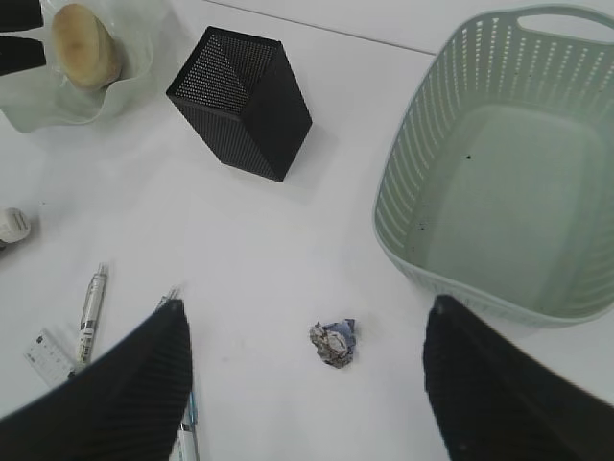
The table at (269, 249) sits 41.5 cm from the camera.
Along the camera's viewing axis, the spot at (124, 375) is 8.3 cm out.
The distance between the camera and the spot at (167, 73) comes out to 53.3 cm.
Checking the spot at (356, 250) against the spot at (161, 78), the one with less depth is the spot at (356, 250).
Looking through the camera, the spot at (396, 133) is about 32.5 cm away.
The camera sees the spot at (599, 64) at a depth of 34.2 cm.
